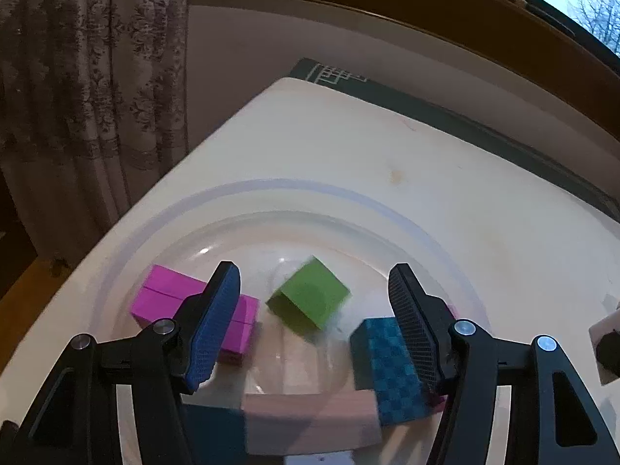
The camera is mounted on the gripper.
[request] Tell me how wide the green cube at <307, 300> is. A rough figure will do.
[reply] My estimate is 0.03 m.
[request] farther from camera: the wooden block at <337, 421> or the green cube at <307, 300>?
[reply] The farther one is the green cube.
